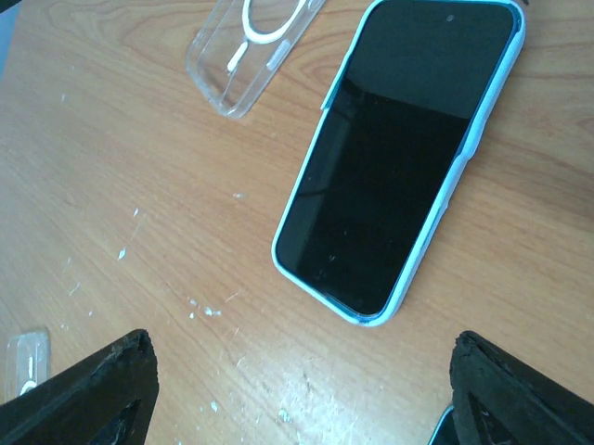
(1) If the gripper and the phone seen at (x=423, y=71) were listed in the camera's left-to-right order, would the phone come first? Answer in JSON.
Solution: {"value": "no"}
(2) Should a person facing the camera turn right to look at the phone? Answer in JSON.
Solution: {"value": "no"}
